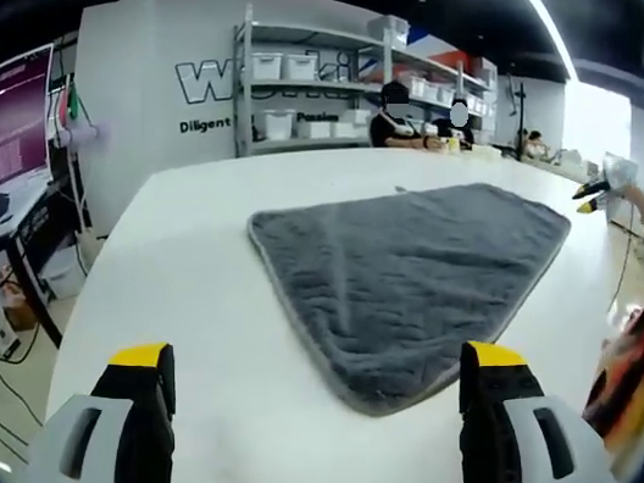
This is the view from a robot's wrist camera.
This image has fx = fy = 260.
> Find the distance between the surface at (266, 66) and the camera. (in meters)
Roughly 1.775 meters.
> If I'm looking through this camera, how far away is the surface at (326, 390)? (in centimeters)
The camera is 14.9 centimeters from the surface at (326, 390).
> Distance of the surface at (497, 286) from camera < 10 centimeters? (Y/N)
N
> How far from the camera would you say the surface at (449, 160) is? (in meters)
1.065 meters from the camera.
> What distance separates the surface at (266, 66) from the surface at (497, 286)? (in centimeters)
Looks like 225.7 centimeters.
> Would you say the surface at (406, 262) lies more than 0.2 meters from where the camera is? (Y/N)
Y
